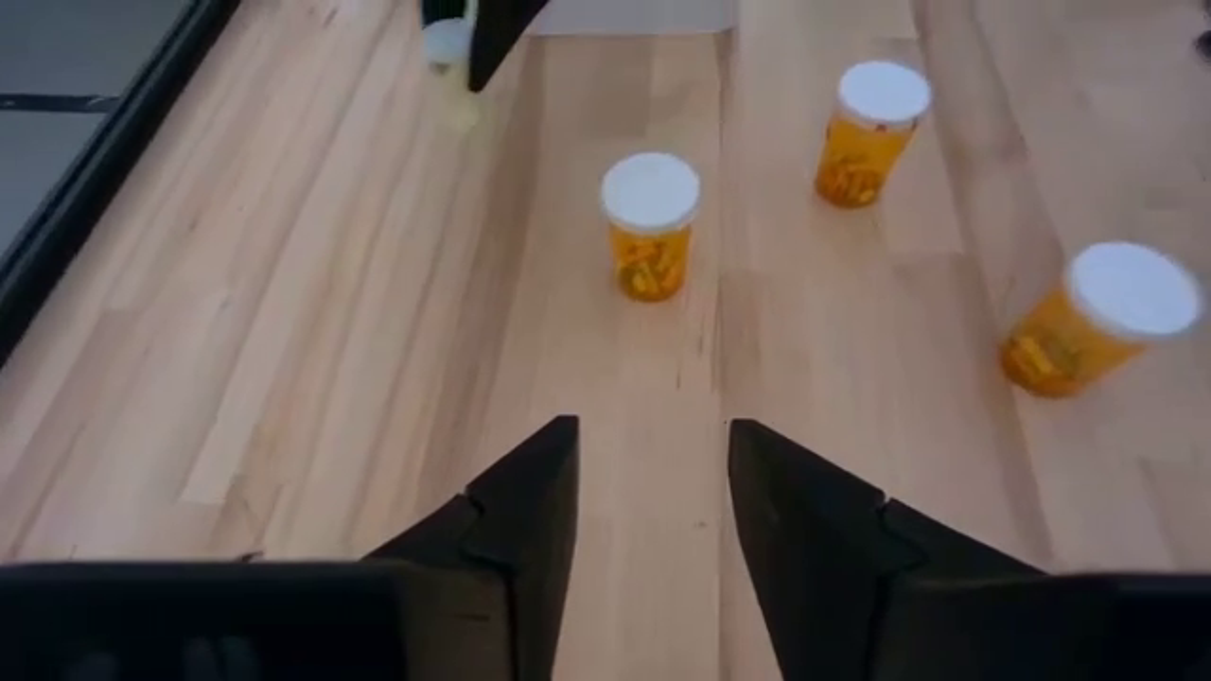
the small bottle seen at <649, 186> len:
74 mm
the small bottle seen at <649, 186> camera distance:
284 mm
camera depth of the cap seen at <884, 93>:
305 mm
breadth of the cap seen at <884, 93>:
44 mm
grip width for the small bottle seen at <649, 186>:
38 mm
range the small bottle seen at <649, 186> to the cap seen at <884, 93>:
132 mm
